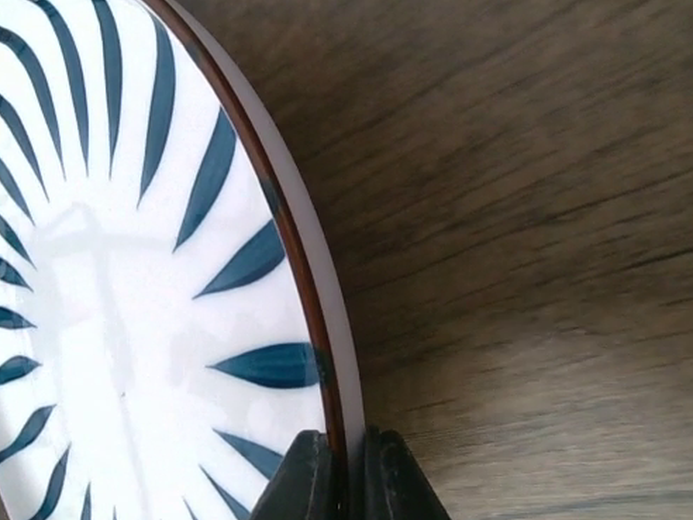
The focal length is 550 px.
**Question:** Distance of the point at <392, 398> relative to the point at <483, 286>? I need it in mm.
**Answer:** 39mm

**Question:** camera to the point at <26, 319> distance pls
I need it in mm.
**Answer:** 197mm

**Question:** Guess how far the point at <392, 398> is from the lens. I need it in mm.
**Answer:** 134mm

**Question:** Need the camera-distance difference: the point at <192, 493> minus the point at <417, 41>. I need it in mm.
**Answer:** 32mm

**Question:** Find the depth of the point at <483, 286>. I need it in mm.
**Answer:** 113mm

